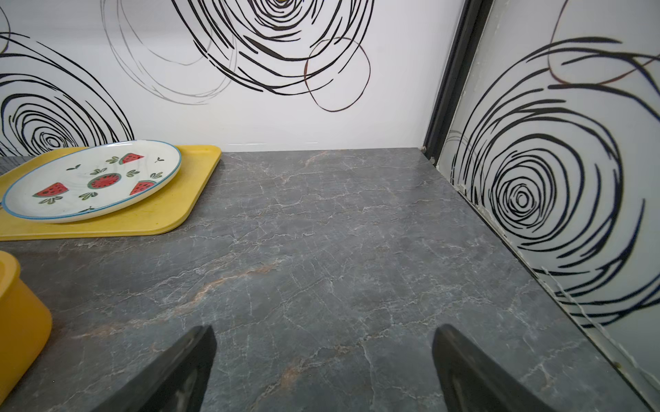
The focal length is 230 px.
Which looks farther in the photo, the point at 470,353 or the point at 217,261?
the point at 217,261

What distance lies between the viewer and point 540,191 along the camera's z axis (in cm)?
29.5

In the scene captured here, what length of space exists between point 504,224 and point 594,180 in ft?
0.401

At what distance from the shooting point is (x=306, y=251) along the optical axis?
10.54 inches

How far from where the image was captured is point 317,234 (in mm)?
288

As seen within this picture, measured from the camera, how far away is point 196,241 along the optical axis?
0.908ft

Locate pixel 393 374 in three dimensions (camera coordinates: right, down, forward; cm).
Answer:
(5.4, 12.1, 17.6)

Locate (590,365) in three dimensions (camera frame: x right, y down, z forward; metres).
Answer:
(0.213, 0.119, 0.183)

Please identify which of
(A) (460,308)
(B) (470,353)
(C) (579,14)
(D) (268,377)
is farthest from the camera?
(C) (579,14)

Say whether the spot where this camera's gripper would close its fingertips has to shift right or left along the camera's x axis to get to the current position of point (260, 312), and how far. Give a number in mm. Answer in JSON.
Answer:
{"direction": "left", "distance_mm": 59}

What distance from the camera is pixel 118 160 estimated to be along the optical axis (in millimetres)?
397

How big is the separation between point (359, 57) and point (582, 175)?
0.349 m

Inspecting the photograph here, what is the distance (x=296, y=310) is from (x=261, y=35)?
40.5 cm

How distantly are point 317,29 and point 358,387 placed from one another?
0.461 meters

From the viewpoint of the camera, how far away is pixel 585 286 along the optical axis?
249 millimetres

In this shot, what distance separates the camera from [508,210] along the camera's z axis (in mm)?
341

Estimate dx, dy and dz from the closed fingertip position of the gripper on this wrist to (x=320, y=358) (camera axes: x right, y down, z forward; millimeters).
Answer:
(-3, 63, 89)

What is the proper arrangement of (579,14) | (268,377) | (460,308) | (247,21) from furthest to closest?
(247,21), (579,14), (460,308), (268,377)

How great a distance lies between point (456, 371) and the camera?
0.265 ft

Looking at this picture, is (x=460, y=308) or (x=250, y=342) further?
(x=460, y=308)

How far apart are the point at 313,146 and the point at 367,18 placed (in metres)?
0.223

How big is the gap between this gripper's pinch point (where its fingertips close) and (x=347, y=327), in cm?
12.1

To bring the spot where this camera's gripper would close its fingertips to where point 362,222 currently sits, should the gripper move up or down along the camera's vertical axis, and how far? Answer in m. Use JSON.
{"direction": "up", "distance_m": 0.029}

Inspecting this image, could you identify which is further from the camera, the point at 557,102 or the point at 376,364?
the point at 557,102

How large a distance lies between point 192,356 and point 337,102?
44.4 centimetres

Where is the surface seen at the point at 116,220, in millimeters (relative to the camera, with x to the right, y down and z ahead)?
(-263, 18, 293)

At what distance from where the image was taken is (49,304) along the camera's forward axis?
0.213m
